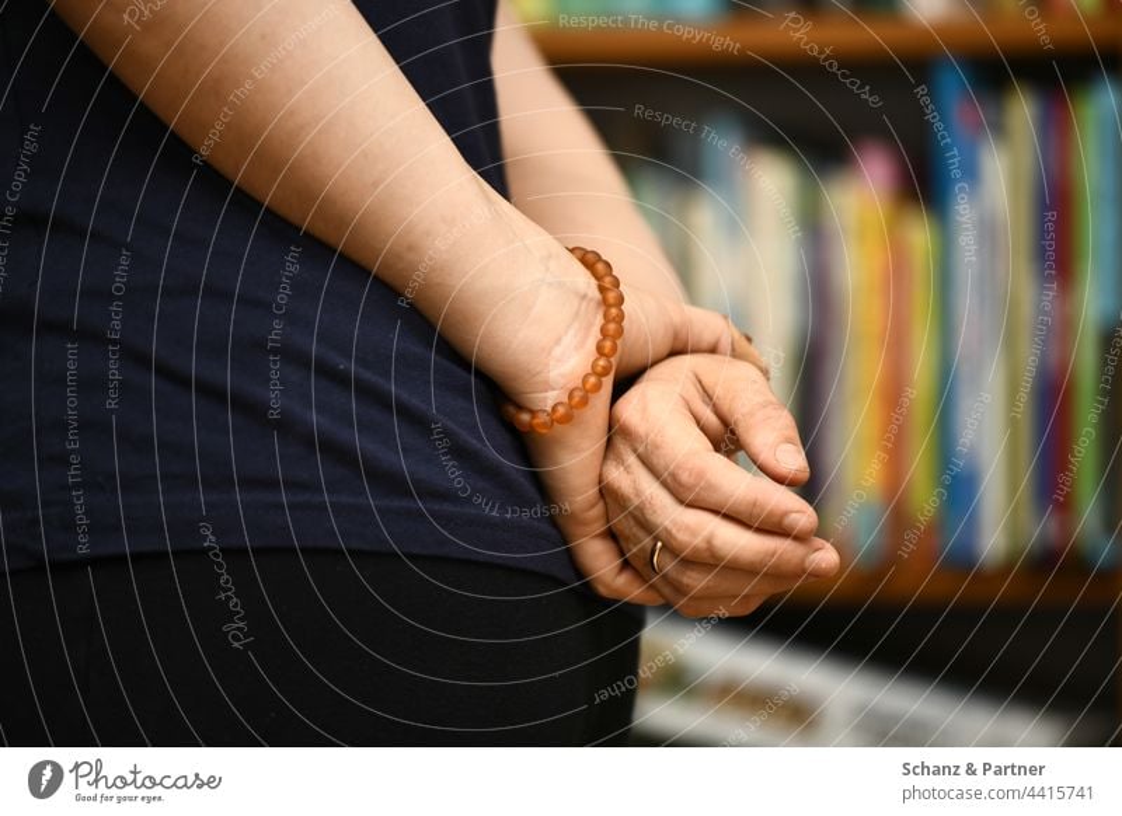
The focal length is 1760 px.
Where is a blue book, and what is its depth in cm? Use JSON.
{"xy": [957, 304], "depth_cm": 101.3}
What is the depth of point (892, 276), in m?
1.016
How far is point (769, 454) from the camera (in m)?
0.612
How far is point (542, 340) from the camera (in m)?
0.581
